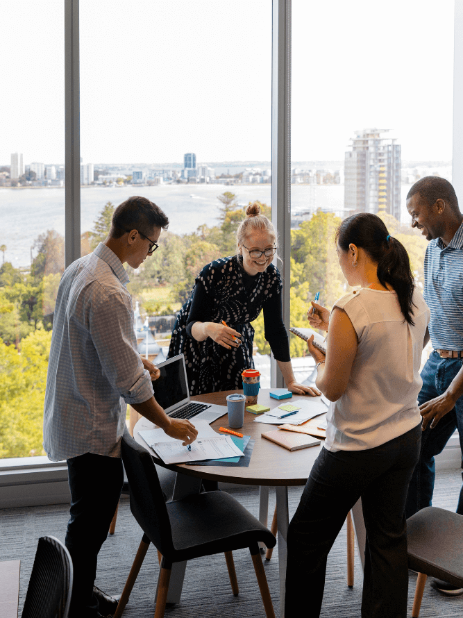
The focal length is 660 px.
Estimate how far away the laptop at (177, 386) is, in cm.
280.5
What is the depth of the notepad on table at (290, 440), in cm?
254.9
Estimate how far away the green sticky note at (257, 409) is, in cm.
290.6
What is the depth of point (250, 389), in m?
2.965
